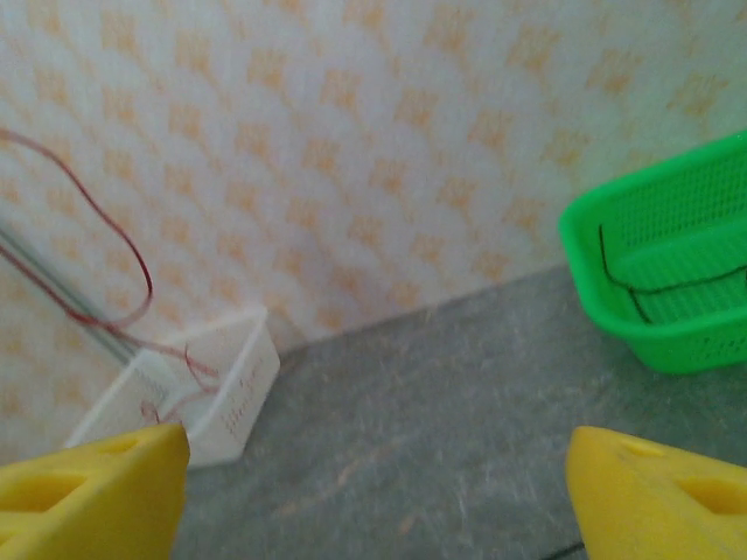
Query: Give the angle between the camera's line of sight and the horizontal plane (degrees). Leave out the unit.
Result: 28
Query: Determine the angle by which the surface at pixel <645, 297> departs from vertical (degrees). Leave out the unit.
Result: 89
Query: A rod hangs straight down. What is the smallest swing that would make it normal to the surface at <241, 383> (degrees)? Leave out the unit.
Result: 67
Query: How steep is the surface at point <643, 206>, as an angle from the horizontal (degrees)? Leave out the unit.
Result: 81
